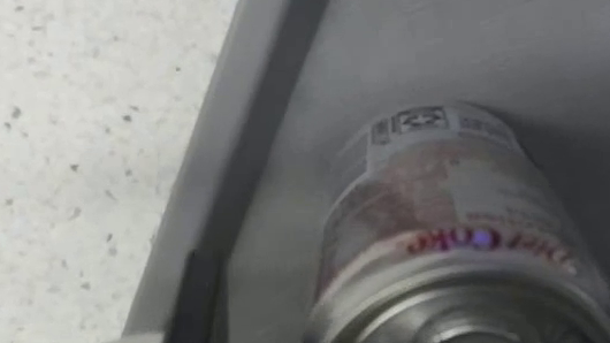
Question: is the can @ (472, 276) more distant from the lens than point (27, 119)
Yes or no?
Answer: no

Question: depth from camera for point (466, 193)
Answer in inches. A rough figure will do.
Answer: Looks like 6 in.

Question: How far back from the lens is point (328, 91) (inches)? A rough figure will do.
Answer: That's 9 in.

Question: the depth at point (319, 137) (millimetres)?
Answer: I'd estimate 225 mm.

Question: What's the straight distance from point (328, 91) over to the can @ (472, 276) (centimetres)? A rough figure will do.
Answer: They're about 10 cm apart.

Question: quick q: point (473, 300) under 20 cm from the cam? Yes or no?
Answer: yes

